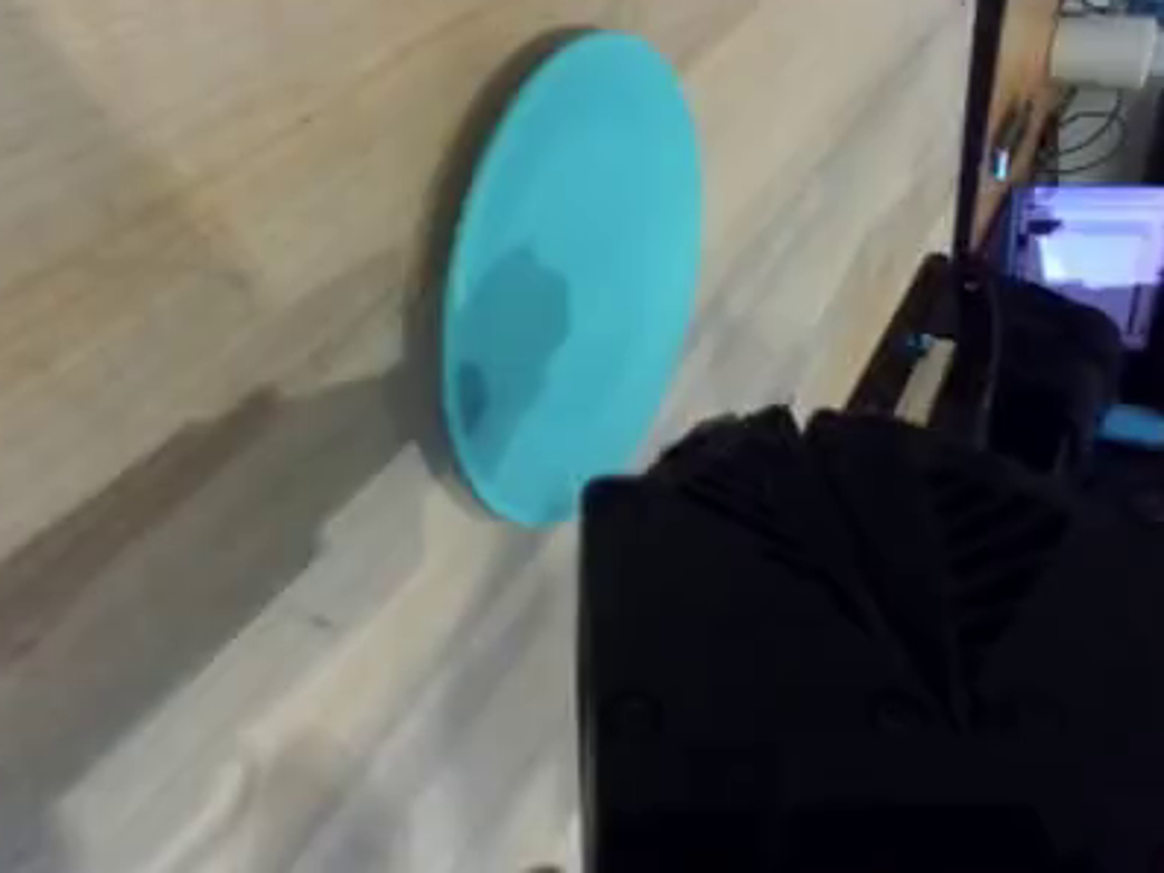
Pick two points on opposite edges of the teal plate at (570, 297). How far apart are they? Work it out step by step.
Physical size ≈ 11.1 cm
Edges: (516, 519), (629, 37)
Size in pixels = √((629 − 516)² + (519 − 37)²) = 495 px
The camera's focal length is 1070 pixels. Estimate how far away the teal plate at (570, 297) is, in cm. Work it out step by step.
Depth = focal length × physical size / size in pixels = 1070 × 11.1 / 495 = 24.0 cm
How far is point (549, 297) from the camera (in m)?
0.235
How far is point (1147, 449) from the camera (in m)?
2.022
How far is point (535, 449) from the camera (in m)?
0.242
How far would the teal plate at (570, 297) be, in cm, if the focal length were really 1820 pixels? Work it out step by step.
Depth = focal length × physical size / size in pixels = 1820 × 11.1 / 495 = 40.8 cm
